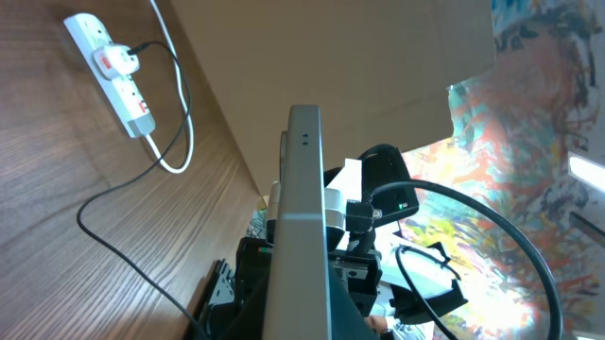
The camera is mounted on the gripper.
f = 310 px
**Question:** Depth estimate for pixel x=489, y=68, please. No need to be exact.
**Answer:** 34 inches

**Question:** More than 40 inches between the camera and pixel x=479, y=88? (Y/N)
**Answer:** Y

**Question:** Could you tell me how far apart pixel x=479, y=88 and the socket at x=128, y=95 really are? No need to be exact.
**Answer:** 98 inches

**Question:** Which object lies further away from the lens, pixel x=561, y=280 or the socket at x=128, y=95?
**Answer:** pixel x=561, y=280

**Question:** Can you tell how far pixel x=88, y=55 is from the camera? No need to be exact.
**Answer:** 19 inches

